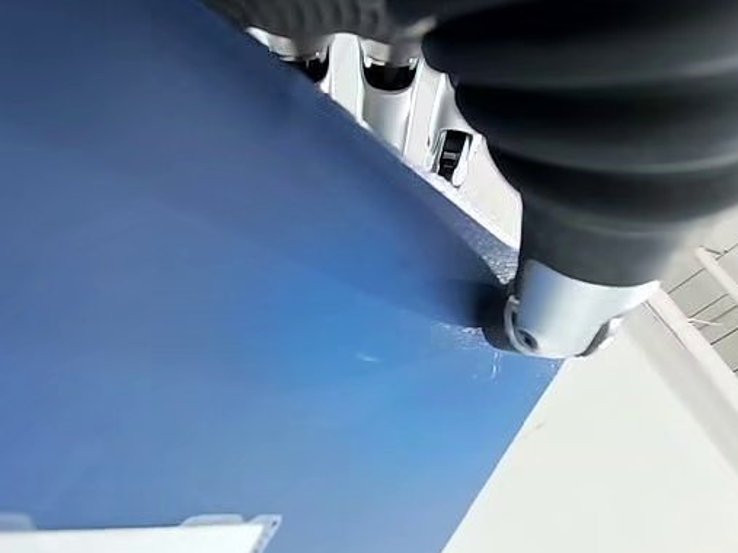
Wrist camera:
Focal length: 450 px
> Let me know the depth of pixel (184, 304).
0.089 m
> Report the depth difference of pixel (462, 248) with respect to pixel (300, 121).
0.033 m
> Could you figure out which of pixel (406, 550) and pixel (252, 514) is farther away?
pixel (406, 550)
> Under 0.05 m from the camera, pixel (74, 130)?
no
